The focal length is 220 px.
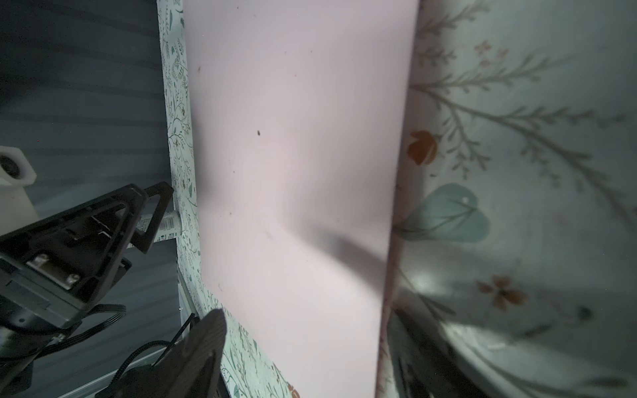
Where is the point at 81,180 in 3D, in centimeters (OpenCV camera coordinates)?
(-46.1, -2.7, 45.5)

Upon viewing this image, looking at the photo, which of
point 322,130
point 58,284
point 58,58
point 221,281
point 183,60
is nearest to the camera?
point 322,130

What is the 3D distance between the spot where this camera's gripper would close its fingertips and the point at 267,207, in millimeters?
65

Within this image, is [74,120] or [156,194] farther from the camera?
[74,120]

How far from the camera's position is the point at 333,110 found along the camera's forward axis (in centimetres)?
9.1

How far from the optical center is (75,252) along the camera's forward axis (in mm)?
161

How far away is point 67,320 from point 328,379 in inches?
7.10

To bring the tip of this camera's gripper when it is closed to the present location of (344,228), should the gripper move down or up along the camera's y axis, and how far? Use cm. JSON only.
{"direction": "up", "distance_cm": 3.6}

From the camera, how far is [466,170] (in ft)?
0.238

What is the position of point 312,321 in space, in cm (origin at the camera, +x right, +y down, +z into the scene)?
(0.3, 6.7, 12.5)

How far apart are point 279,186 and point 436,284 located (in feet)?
0.276

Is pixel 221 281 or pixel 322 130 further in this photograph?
pixel 221 281

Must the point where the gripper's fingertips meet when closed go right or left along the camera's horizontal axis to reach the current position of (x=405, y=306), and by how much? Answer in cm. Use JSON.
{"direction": "right", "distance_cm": 4.3}

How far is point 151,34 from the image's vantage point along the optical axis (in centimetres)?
46.0

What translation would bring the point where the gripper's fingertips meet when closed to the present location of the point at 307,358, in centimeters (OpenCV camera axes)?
(0.1, 4.3, 4.1)

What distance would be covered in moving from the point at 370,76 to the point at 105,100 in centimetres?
57.5

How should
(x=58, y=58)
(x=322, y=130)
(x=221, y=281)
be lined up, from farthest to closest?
(x=58, y=58) > (x=221, y=281) > (x=322, y=130)

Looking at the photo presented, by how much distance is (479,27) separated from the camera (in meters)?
0.066

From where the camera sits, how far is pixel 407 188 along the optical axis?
0.289 ft

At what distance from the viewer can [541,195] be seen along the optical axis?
0.060 metres

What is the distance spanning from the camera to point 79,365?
54.6cm

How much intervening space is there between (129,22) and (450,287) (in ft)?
2.086

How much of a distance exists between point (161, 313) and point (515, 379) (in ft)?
2.593

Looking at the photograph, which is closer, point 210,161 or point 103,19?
point 210,161

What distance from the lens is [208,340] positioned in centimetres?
8.1

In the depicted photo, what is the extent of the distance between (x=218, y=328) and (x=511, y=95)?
124 mm

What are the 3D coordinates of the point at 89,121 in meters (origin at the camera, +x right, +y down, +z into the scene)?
(-0.428, -0.134, 0.437)
